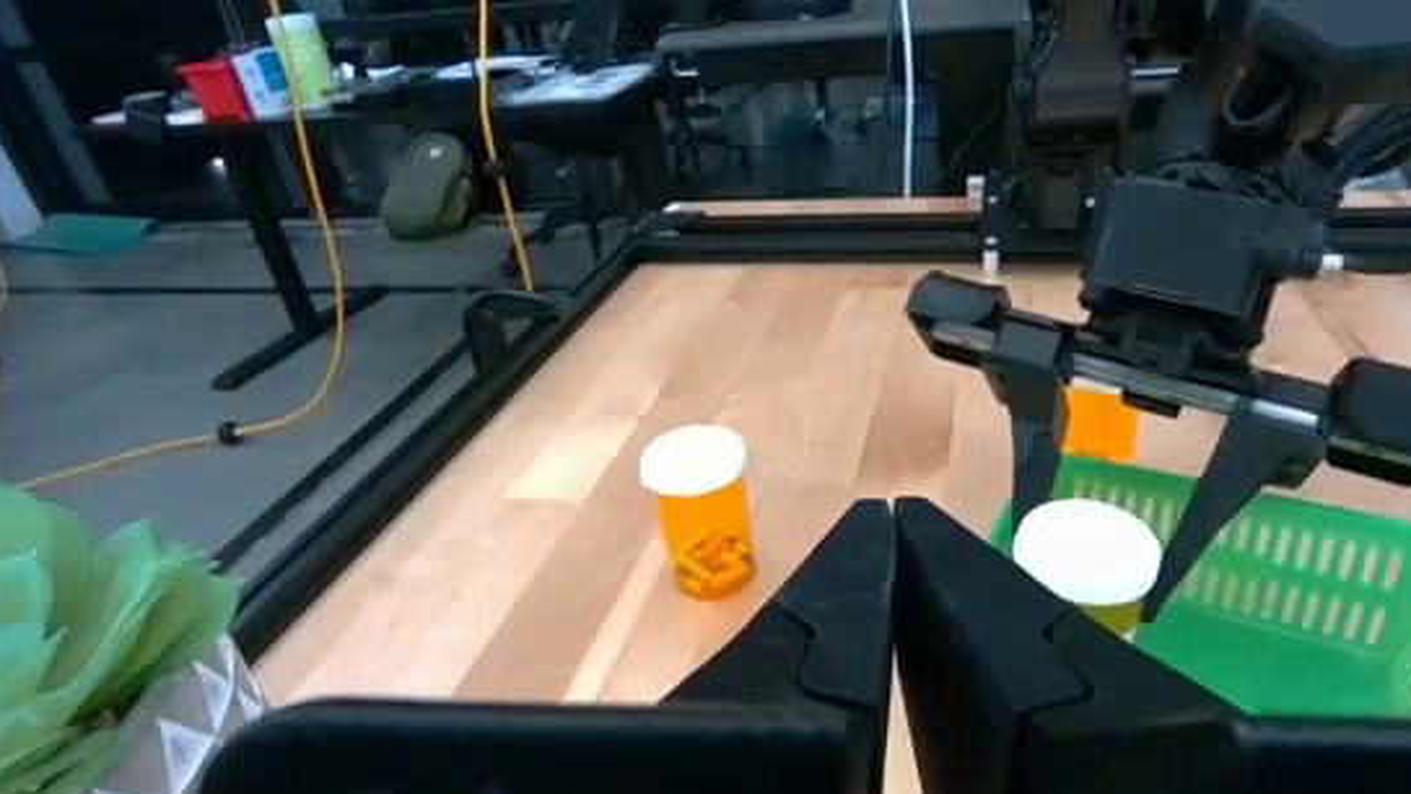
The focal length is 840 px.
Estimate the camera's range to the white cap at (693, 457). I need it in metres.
Approximately 0.357 metres
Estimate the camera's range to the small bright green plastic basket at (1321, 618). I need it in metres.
Approximately 0.319 metres
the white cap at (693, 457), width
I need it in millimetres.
Approximately 43 millimetres
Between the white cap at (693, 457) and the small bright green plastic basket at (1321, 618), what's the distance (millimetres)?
Approximately 254 millimetres
